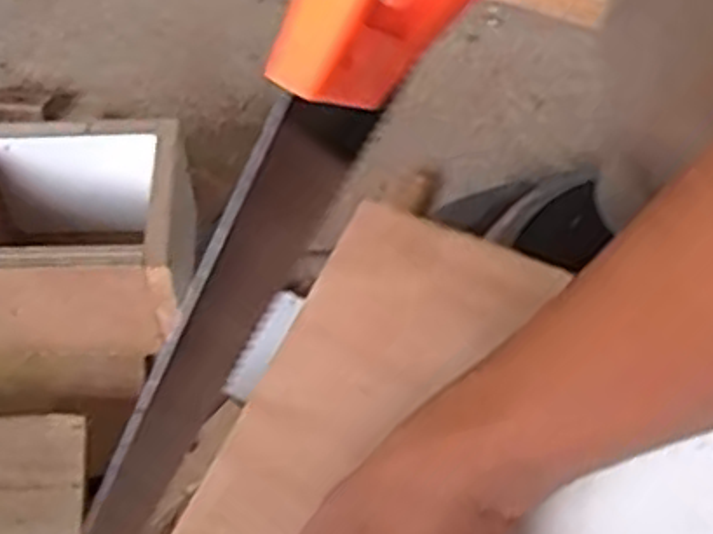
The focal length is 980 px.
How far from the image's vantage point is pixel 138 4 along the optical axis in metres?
0.966

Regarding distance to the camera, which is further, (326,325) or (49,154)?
(49,154)

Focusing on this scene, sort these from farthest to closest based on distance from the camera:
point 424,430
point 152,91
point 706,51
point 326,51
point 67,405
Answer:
1. point 152,91
2. point 67,405
3. point 706,51
4. point 424,430
5. point 326,51

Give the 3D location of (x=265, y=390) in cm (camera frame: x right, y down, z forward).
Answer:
(-4.1, 5.5, 43.6)

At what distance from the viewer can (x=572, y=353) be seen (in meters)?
0.276

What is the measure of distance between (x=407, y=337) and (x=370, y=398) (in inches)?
1.26

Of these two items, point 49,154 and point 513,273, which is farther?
point 49,154

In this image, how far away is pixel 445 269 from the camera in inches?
17.72

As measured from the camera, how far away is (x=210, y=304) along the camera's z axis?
77.4cm

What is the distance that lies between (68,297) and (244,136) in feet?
0.981

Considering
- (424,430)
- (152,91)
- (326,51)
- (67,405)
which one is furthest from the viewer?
(152,91)

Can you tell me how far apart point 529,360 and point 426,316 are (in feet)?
0.494

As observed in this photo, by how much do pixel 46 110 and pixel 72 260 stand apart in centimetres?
28.3

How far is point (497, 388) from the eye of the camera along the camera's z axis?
11.90 inches

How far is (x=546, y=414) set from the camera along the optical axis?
11.21 inches

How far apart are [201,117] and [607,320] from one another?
25.76 inches

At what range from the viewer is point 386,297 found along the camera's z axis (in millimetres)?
449

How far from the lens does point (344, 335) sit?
1.457ft

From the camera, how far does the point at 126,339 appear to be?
65.6 centimetres

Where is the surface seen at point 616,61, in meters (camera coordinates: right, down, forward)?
(0.143, -0.113, 0.571)

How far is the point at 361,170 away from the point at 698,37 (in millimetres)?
396

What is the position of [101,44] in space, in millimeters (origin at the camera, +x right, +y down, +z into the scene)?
(-241, -210, 923)
